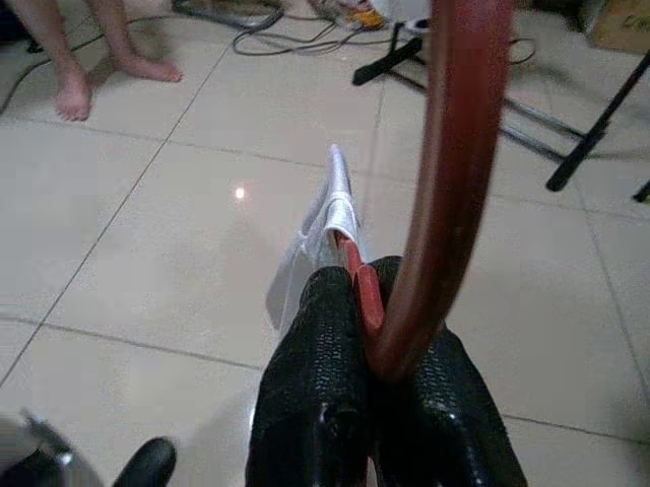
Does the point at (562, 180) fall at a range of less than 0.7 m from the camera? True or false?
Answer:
False
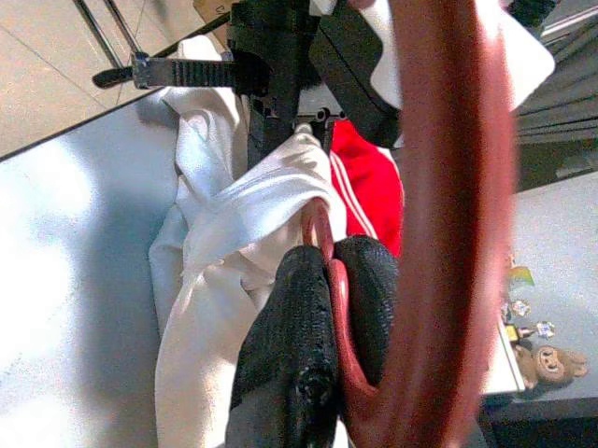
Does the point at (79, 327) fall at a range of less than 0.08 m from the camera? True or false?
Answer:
False
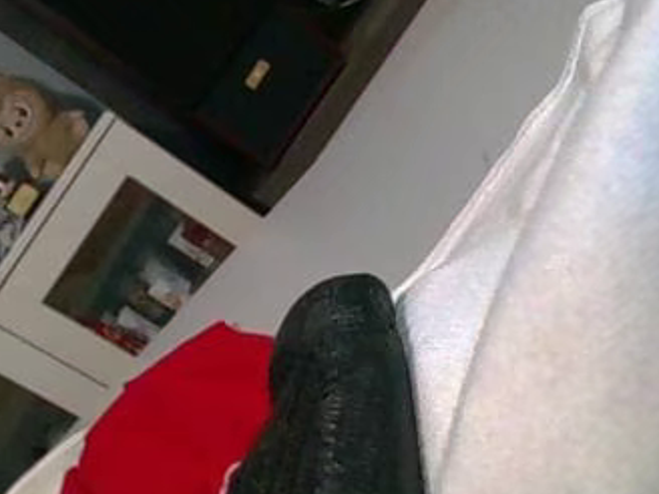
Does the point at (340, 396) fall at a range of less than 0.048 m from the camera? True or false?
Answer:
False
